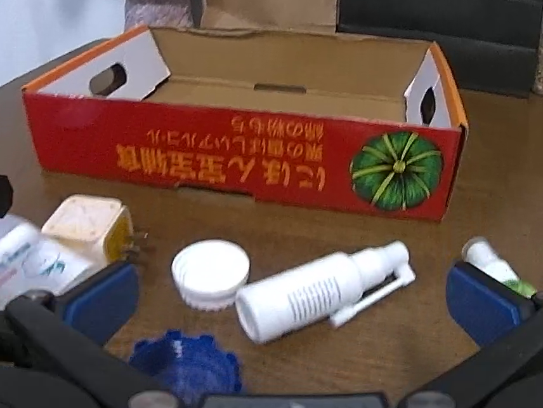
> Okay, so there's the red box seen at (325, 121). Is the blue cap seen at (191, 367) closer to the camera than that, or farther?
closer
> Is the white cap seen at (209, 270) narrower than a width of 20 millimeters? True or false?
false
> Which direction, right or left, gets the white cap seen at (209, 270) over to the red box seen at (325, 121)?
right
> Which way, left or right, should the blue cap seen at (191, 367) be dragged across the image to reach the red box seen at (325, 121)?
right
> Pretend the robot grabs the blue cap seen at (191, 367) and brings it to the white bottle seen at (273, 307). Does the gripper carry it left or right in the frame?
right
> Considering only the image's vertical axis, to reach the blue cap seen at (191, 367), which way does the red box seen at (325, 121) need to move?
down
> Tell me whether the red box seen at (325, 121) needs to go down or up in the image to reach the white bottle.
down
